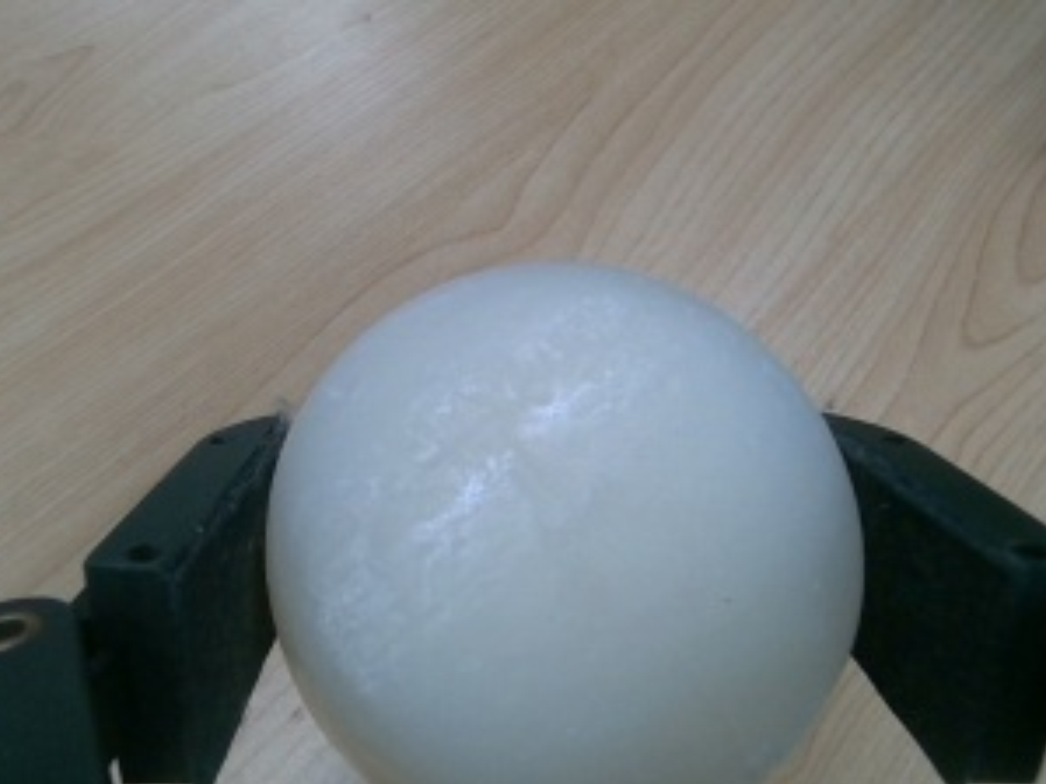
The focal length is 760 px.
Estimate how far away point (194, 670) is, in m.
0.070
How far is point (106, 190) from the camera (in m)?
0.229
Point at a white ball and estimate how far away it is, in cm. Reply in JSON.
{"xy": [564, 523], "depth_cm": 6.9}
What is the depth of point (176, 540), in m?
0.070
